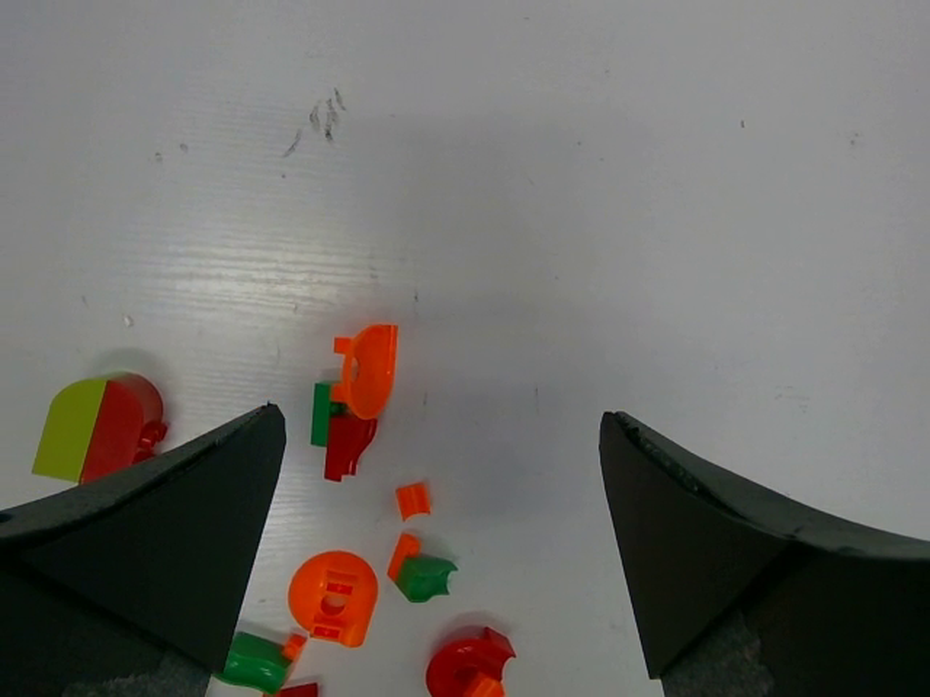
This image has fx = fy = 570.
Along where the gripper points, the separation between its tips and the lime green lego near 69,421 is 5.0 cm.
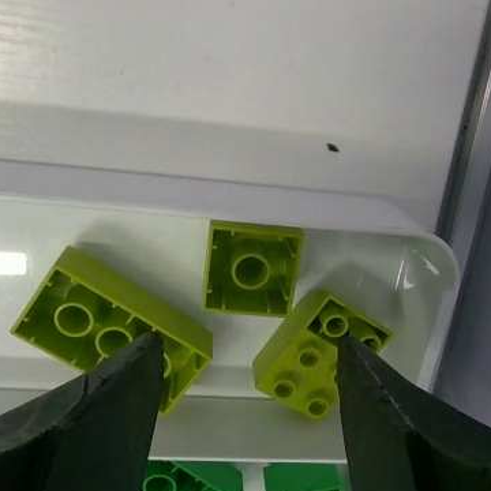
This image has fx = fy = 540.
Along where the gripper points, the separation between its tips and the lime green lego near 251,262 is 4.3 cm.
